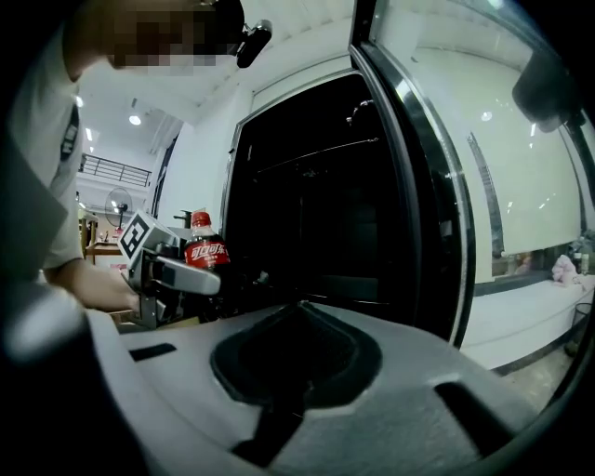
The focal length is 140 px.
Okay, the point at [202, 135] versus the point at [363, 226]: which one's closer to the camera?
The point at [363, 226].

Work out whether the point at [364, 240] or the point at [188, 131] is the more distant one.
The point at [188, 131].

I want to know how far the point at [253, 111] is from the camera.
1.3 m.

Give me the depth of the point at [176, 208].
1.5 m.

